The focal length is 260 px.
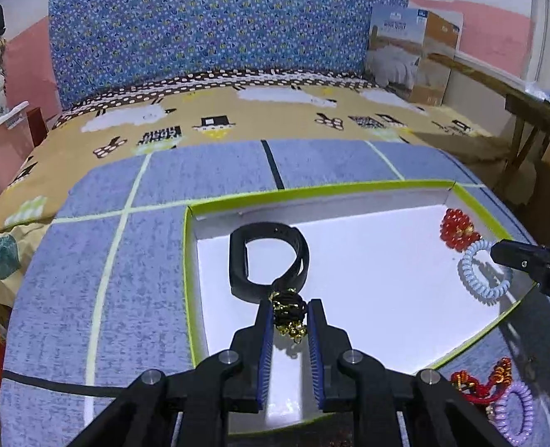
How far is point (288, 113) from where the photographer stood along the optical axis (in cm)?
66.5

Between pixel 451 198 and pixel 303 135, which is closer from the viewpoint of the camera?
pixel 451 198

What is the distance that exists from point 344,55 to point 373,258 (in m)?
1.420

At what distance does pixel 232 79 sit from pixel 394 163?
96.1 cm

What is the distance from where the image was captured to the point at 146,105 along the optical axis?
75.0 cm

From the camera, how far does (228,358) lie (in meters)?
0.073

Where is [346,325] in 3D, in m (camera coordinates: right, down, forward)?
(0.044, 0.062, 0.145)

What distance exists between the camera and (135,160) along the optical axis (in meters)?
0.296

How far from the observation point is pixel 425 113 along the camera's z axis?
0.896 m

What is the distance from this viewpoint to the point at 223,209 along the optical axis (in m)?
0.188

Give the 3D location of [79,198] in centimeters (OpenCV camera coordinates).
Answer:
(-22.9, -3.4, 23.4)

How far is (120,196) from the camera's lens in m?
0.238

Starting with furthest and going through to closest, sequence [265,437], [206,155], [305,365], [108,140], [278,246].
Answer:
[108,140]
[206,155]
[278,246]
[305,365]
[265,437]

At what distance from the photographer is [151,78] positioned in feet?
3.242

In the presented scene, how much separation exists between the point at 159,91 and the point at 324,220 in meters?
1.003

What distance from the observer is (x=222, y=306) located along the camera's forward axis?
153 millimetres

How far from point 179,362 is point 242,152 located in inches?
9.80

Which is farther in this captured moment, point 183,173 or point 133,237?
point 183,173

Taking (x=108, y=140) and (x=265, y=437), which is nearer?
(x=265, y=437)

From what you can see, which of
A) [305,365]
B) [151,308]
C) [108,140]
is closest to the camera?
[305,365]

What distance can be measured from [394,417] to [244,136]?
0.538 m

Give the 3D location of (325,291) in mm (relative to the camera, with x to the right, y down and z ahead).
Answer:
(34, 45, 164)

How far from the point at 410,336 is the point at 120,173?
339 millimetres
